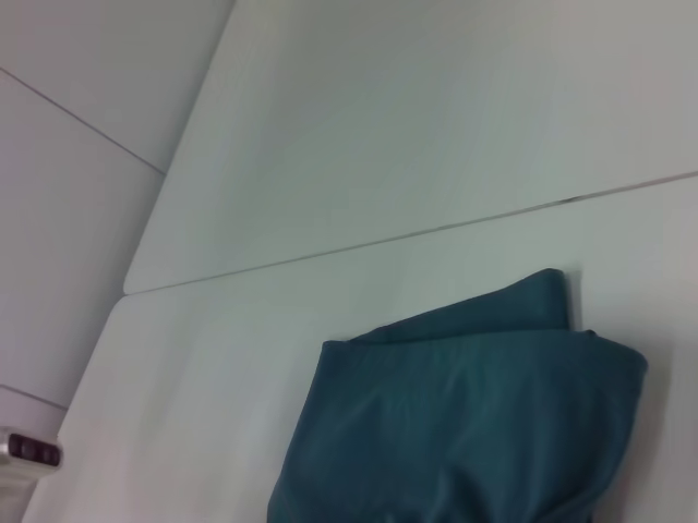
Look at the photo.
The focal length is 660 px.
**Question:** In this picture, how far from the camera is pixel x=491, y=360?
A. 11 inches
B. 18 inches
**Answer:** B.

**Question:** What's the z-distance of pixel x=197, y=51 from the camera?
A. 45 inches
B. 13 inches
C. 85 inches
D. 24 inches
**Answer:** A.

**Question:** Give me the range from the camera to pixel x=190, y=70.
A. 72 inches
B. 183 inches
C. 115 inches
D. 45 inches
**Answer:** D.

